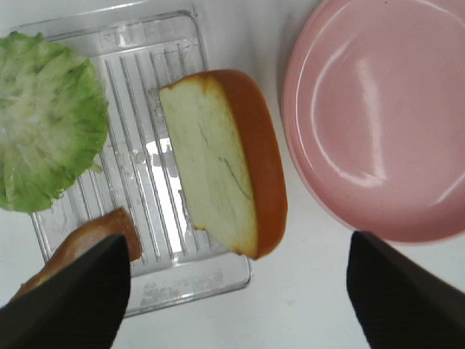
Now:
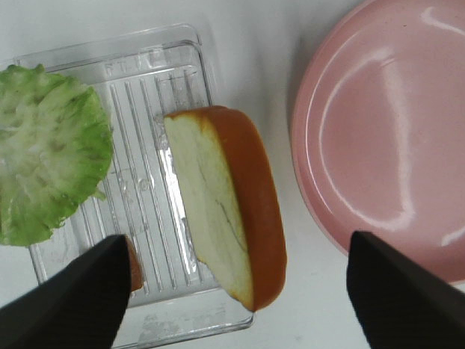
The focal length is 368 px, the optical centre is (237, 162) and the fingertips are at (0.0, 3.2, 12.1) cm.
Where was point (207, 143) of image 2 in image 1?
[211, 103]
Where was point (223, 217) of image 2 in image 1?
[226, 172]
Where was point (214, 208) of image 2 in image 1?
[217, 166]
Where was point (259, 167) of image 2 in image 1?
[263, 119]
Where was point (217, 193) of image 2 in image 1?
[221, 150]
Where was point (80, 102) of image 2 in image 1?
[77, 74]
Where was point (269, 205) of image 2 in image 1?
[272, 156]
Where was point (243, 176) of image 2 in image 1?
[248, 128]
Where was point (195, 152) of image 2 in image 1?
[196, 116]
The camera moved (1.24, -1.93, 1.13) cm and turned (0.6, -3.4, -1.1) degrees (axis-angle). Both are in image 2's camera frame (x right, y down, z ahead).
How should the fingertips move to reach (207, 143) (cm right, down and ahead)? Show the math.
Match in image 1: (211, 103)
Lens distortion: small
With the camera's turn undone = (211, 103) rotated by (-0.6, 3.4, 1.1) degrees = (234, 107)
Disparity in y = 107 - 143 = -36 px
Pixels from centre = 107 - 162 = -55 px
Depth = (focal length * move down - pixels from centre * move ahead) / disparity = (368 * (-1.93) - (-55) * 1.13) / (-36) = (-710.24 - (-62.15)) / (-36) = -648.09 / (-36) = 18.0 cm
Right of the camera = (x - centre x) * depth / focal length = (207 - 237) * 18.0 / 368 = -1.5 cm
Down from the camera = (y - centre y) * depth / focal length = (143 - 162) * 18.0 / 368 = -0.9 cm
Offset = (right, down, depth) - fingertips = (-1.5, -0.9, 18.0) - (0.0, 3.2, 12.1) = (-1.5, -4.1, 5.9) cm
Between the fingers? no
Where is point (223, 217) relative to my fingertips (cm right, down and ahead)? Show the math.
Match in image 1: (226, 172)
Lens distortion: small
With the camera's turn undone = (226, 172) rotated by (-0.6, 3.4, 1.1) degrees = (248, 176)
Disparity in y = 176 - 217 = -41 px
Pixels from centre = 176 - 162 = 14 px
Depth = (focal length * move down - pixels from centre * move ahead) / disparity = (368 * (-1.93) - 14 * 1.13) / (-41) = (-710.24 - 15.82) / (-41) = -726.06 / (-41) = 17.7 cm
Right of the camera = (x - centre x) * depth / focal length = (223 - 237) * 17.7 / 368 = -0.7 cm
Down from the camera = (y - centre y) * depth / focal length = (217 - 162) * 17.7 / 368 = 2.6 cm
Offset = (right, down, depth) - fingertips = (-0.7, 2.6, 17.7) - (0.0, 3.2, 12.1) = (-0.7, -0.6, 5.6) cm
Between the fingers? no
